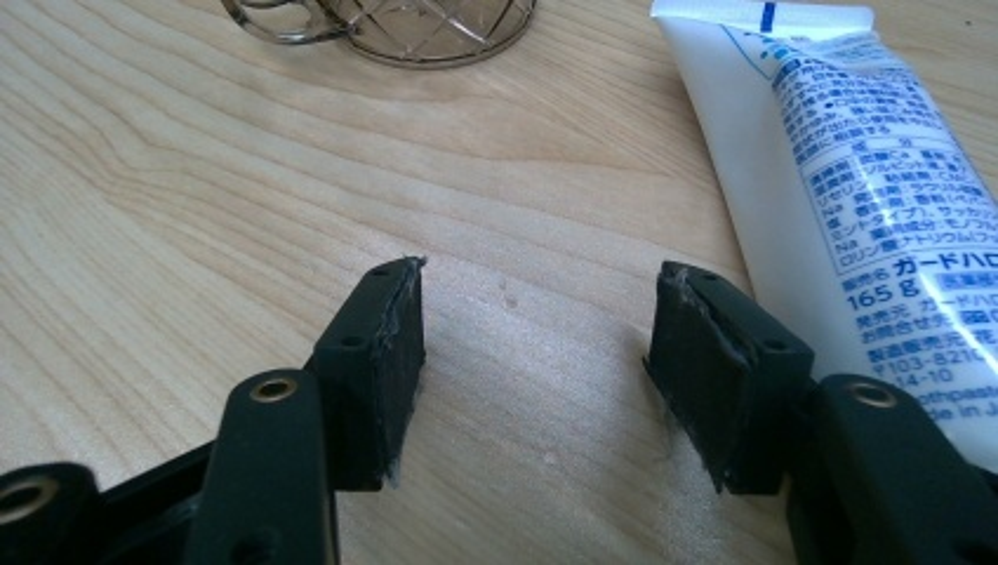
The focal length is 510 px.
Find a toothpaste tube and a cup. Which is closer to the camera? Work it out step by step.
Toothpaste tube: pixel (865, 213), depth ≈ 8.6 cm
Cup: pixel (420, 34), depth ≈ 14.7 cm
Comparison: 8.6 < 14.7
Closer to the camera: toothpaste tube
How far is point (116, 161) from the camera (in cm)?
13.6
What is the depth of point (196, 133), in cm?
14.1
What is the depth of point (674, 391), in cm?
9.1
